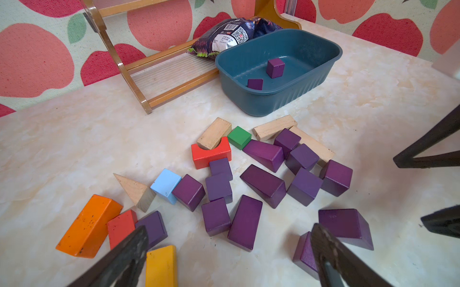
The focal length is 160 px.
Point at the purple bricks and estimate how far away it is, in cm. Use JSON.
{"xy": [263, 184], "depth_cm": 21.7}
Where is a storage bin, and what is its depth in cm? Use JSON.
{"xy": [273, 99], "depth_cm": 27.6}
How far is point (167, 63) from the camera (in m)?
0.452
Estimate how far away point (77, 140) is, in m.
0.302
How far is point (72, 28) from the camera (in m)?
0.369
